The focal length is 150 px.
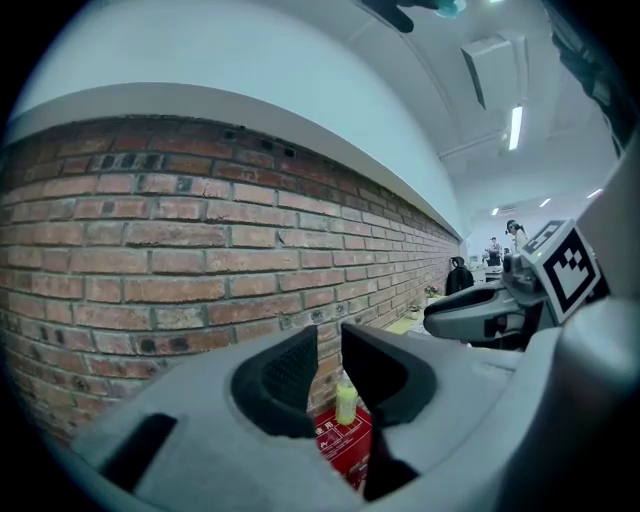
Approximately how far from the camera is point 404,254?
82.4 centimetres

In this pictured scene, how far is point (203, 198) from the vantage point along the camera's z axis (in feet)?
0.93

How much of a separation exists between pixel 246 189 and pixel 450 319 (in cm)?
45.6

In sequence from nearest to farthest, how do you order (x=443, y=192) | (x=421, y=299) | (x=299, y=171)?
(x=299, y=171), (x=421, y=299), (x=443, y=192)

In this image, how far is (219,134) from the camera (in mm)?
301

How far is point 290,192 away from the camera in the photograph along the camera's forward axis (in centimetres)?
42.3

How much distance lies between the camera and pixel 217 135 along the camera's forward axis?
0.30 meters

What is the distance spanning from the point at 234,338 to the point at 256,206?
0.33 m

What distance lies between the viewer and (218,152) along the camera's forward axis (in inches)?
11.93

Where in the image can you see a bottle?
(346, 399)

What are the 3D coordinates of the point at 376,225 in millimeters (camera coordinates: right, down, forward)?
(247, -128, 673)

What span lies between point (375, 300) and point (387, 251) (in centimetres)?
24.9

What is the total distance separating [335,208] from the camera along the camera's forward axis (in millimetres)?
525

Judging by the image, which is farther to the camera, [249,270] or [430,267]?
[430,267]

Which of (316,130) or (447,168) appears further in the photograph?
(447,168)

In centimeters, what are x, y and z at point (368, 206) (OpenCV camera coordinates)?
(20.4, -21.0, 65.0)

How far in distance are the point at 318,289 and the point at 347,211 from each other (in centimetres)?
31.2

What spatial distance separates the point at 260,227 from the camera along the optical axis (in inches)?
14.33
